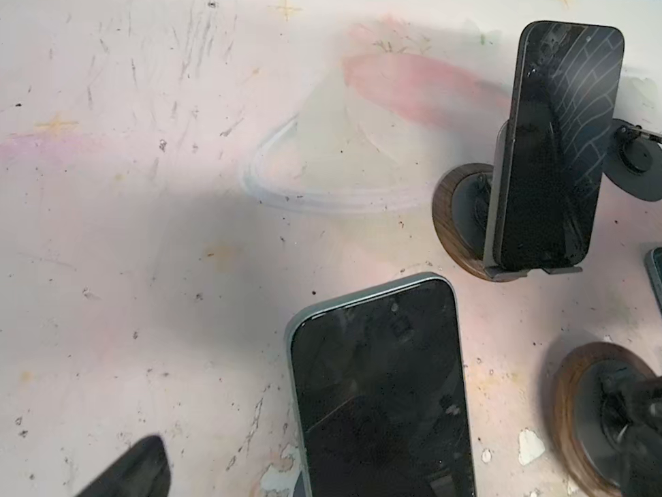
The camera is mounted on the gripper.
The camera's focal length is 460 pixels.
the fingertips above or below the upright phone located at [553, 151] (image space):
Below.
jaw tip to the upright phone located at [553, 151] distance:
23 centimetres.
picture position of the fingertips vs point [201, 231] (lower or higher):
Lower.
